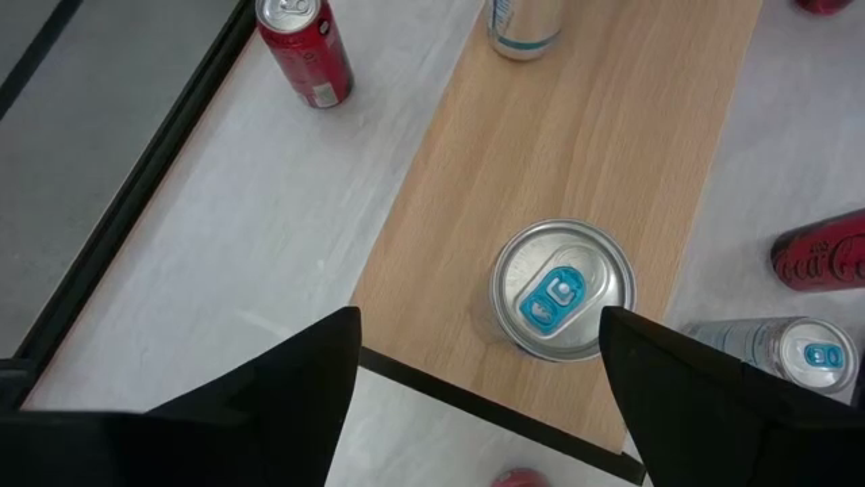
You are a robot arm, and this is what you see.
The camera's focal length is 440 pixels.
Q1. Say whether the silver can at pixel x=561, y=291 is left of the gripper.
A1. no

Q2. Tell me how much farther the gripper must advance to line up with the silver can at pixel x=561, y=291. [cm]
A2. approximately 4.5 centimeters

